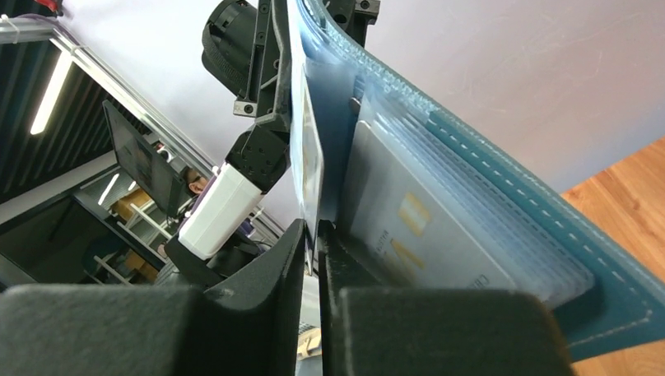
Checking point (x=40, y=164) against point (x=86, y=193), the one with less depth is point (x=40, y=164).
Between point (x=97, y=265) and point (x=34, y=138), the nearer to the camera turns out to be point (x=34, y=138).
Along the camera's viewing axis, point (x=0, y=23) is 0.62 meters out.
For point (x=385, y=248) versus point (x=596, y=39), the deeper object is point (x=596, y=39).
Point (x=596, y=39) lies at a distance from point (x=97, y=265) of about 5.17 meters.
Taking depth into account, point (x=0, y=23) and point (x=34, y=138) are 3.28 meters apart.
